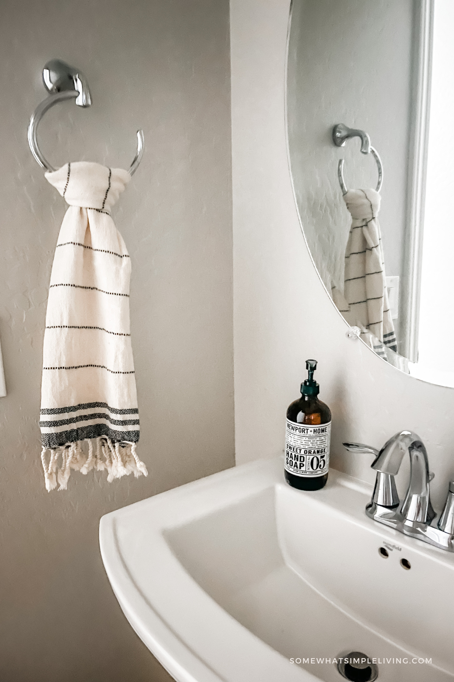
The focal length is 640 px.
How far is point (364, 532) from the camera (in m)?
0.869
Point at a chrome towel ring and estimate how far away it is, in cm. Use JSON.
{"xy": [61, 92], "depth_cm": 93.8}
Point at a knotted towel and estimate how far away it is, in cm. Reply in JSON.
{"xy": [88, 336], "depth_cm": 96.0}
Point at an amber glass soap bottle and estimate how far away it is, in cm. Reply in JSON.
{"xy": [308, 438], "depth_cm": 92.9}
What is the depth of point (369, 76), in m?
0.908
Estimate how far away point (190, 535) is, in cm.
88.4
